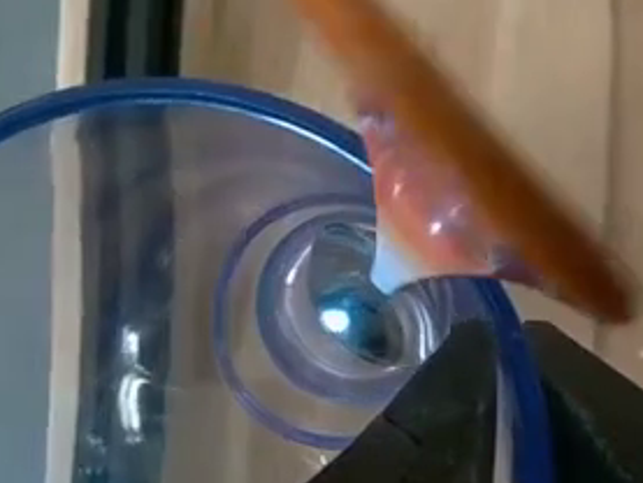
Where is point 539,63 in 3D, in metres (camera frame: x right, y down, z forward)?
(0.063, -0.051, 0.209)

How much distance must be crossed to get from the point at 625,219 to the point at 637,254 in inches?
0.42

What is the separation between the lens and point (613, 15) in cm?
20.1

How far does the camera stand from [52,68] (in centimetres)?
24.4

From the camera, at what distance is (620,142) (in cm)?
20.4

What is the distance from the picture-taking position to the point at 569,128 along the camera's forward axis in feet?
0.683

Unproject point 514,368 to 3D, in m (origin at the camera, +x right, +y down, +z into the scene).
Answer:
(0.024, 0.016, 0.091)

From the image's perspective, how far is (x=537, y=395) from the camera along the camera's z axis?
0.086m

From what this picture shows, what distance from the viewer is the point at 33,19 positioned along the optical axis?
0.242 m

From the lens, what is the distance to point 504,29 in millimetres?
211

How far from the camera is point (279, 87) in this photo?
9.22 inches

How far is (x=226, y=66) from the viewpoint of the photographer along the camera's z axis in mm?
239

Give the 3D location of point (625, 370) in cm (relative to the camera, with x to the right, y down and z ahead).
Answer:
(8.9, 3.8, 21.2)
